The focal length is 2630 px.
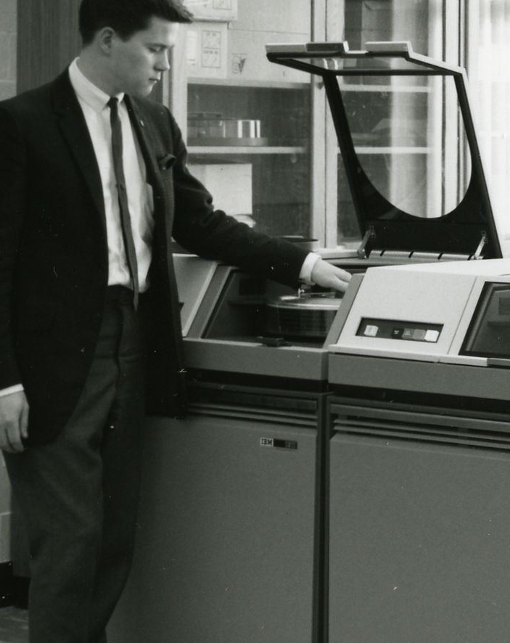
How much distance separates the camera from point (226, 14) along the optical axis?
7370 mm

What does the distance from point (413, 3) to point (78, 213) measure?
3.29 meters

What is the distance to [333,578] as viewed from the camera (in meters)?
5.39

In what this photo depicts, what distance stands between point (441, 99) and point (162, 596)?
309cm

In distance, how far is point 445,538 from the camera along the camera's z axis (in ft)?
16.9

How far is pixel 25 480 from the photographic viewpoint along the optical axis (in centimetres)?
536

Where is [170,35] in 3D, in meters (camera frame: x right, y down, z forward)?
(-0.17, -0.59, 5.43)

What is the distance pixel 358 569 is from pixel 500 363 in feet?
1.97

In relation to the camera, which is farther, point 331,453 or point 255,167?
point 255,167

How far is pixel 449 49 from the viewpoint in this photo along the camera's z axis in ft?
27.4

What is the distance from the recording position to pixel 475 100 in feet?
28.7

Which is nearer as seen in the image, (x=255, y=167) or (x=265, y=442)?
(x=265, y=442)

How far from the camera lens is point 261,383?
5644 millimetres

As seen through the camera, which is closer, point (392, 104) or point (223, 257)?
point (223, 257)

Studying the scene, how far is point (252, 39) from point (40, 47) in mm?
674

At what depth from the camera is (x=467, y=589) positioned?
16.7 feet

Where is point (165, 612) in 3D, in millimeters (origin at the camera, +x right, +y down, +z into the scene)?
(-199, 643, 5818)

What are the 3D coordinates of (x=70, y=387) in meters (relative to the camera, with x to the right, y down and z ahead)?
(-0.37, 0.13, 5.29)

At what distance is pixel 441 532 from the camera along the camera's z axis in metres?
5.15

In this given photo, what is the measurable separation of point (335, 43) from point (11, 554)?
8.16 feet

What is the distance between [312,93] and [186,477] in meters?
2.31
